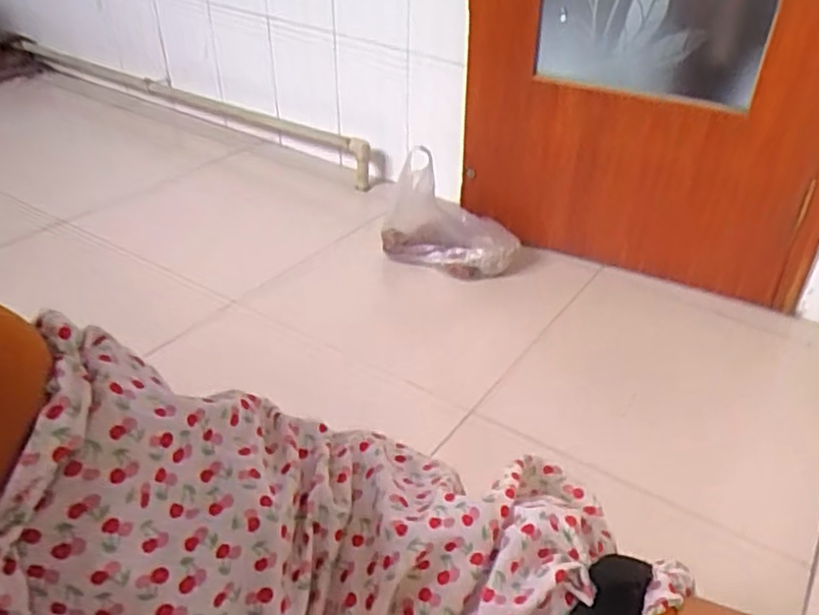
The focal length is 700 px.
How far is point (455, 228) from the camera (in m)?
1.63
